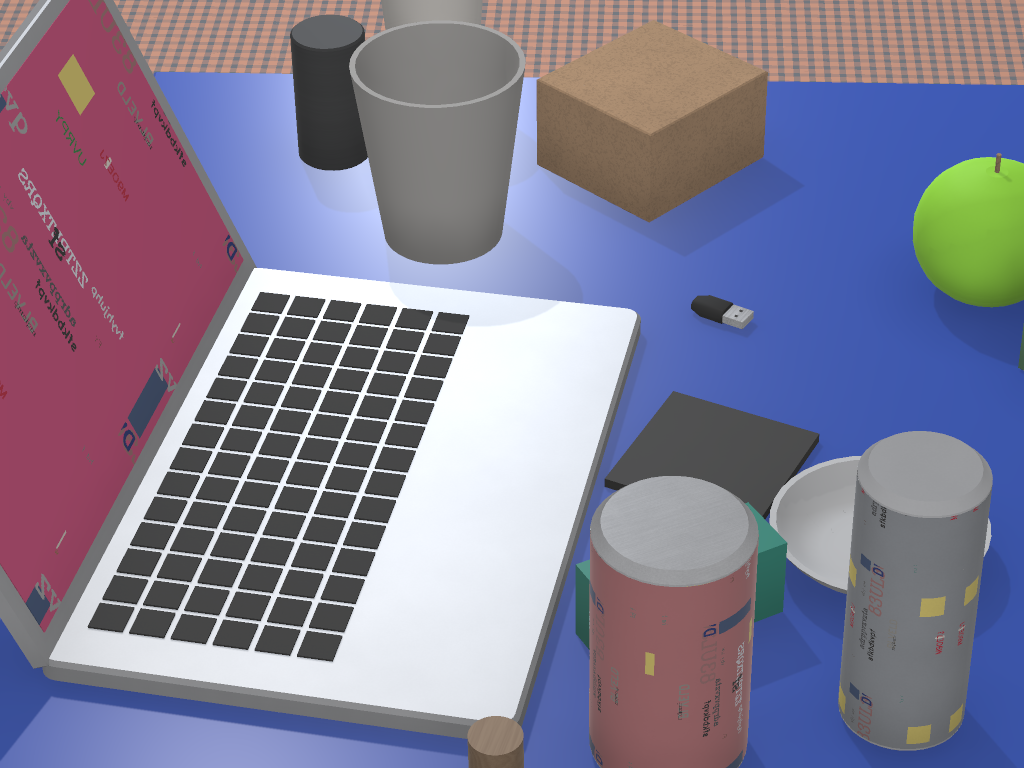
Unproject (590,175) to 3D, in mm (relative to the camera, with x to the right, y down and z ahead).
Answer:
(43, -115, 1429)

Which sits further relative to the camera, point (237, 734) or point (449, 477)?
point (449, 477)

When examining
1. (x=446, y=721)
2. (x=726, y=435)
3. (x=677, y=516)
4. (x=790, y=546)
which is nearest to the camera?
(x=677, y=516)

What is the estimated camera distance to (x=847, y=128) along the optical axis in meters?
1.49

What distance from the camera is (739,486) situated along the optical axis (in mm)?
1219

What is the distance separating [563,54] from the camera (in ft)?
10.72

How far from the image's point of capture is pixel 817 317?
52.64 inches

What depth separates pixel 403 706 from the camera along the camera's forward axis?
1092 millimetres

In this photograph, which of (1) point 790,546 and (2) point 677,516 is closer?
(2) point 677,516

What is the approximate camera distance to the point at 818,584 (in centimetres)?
116.9

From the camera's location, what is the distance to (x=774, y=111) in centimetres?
150.5

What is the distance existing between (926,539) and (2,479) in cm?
39.5

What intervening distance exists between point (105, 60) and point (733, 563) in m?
0.45

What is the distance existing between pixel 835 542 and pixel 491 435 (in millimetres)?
174

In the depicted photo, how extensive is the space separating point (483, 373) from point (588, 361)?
53mm

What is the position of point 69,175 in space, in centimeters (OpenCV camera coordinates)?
(-20.7, -9.7, 121.3)

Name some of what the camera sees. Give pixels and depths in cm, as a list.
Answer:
- cup (439, 146): 132.6 cm
- cylinder (327, 92): 142.8 cm

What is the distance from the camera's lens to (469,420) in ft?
4.11
